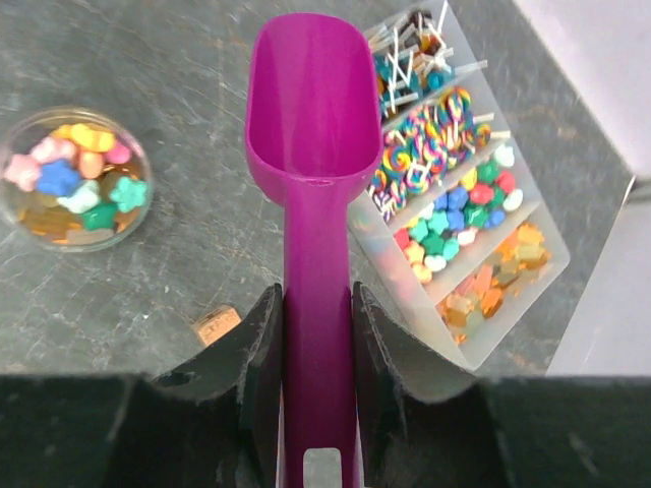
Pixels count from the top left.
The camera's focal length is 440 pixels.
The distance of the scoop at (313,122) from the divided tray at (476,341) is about 28.9 centimeters.
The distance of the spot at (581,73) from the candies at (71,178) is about 58.1 centimeters.
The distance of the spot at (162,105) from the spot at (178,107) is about 1.2 centimeters.
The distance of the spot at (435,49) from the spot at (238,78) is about 17.9 centimeters.
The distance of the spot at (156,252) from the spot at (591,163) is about 53.4 centimeters.
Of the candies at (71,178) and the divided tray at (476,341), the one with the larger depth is the divided tray.
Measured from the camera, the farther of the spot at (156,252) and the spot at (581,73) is the spot at (581,73).
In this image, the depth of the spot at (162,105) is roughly 32.8 centimeters.
